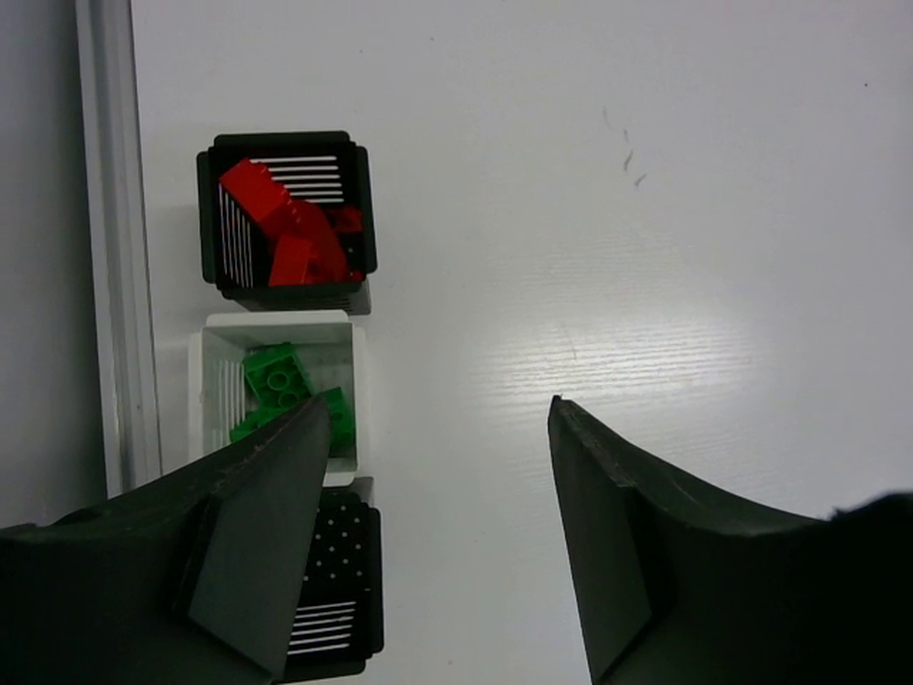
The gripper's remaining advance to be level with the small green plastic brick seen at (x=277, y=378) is 128 mm.
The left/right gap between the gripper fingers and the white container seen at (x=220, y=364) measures 122 mm to the left.
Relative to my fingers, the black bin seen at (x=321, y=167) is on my left.
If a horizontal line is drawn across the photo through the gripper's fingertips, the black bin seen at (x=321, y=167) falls above it.
